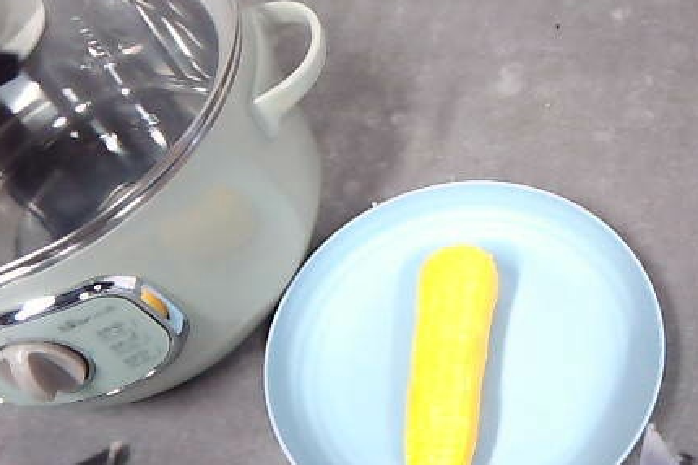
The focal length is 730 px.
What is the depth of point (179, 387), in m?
0.420
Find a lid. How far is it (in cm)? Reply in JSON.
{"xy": [119, 23], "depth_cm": 43.1}
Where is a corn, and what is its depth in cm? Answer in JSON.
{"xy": [458, 275], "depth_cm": 36.7}
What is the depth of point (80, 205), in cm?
45.5
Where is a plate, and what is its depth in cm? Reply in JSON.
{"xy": [573, 366], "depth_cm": 36.6}
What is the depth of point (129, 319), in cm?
33.4
